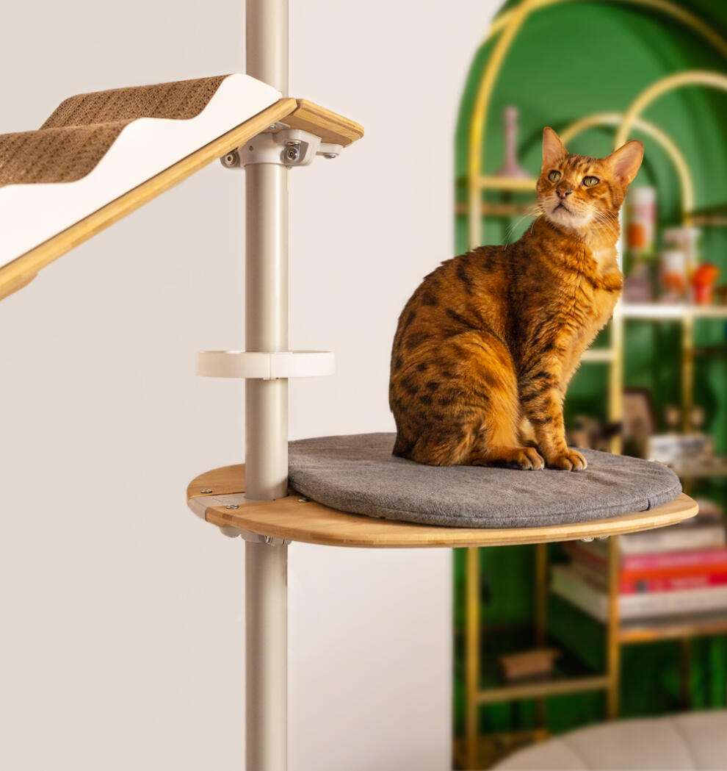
The distance between the lens and the round wooden platform at column 391, row 533 is 109.0 cm.
The distance between the lens and the grey round cushion on platform at column 470, row 486 is 120.0 cm.
The distance between the lens and the point at column 438, row 307 is 138.3 cm.
The distance between the lens and the white mounting bracket at column 265, row 364 is 125.3 cm.
The distance between the lens and the point at column 466, row 539 is 108.5 cm.
The distance between the lens and the point at column 418, row 503 is 111.7 cm.
The z-distance from the camera to the point at column 424, row 371 is 134.2 cm.
The Euclidean distance from the white mounting bracket at column 265, row 364 to the round wooden platform at column 391, row 533 measures 25.9 cm.
